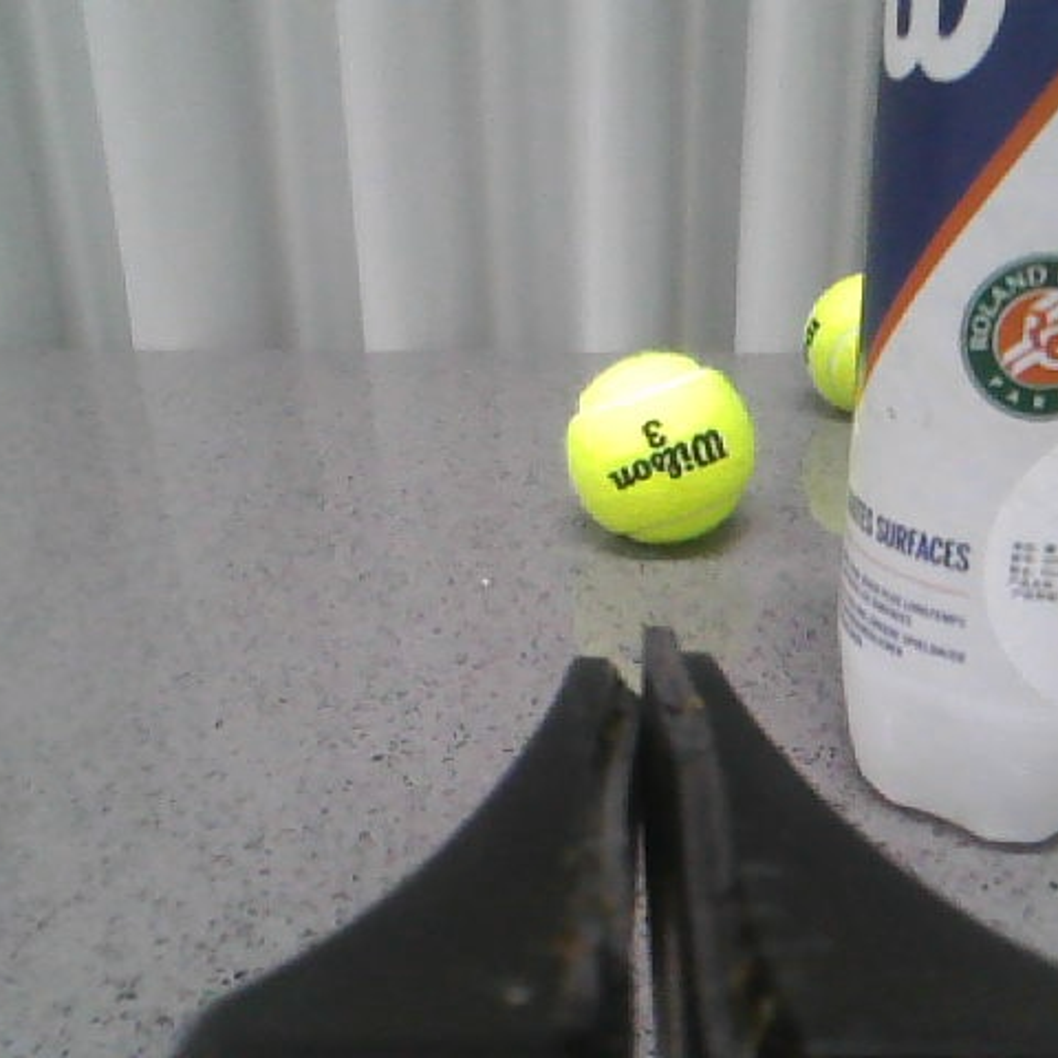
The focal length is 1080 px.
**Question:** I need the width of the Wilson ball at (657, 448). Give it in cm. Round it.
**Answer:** Around 7 cm, I'd say.

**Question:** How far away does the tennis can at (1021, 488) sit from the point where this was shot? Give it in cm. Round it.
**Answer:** Looks like 21 cm.

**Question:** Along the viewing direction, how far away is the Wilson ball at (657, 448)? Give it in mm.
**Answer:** 361 mm, roughly.

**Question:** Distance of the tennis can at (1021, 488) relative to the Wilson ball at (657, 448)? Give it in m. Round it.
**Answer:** Close to 0.17 m.

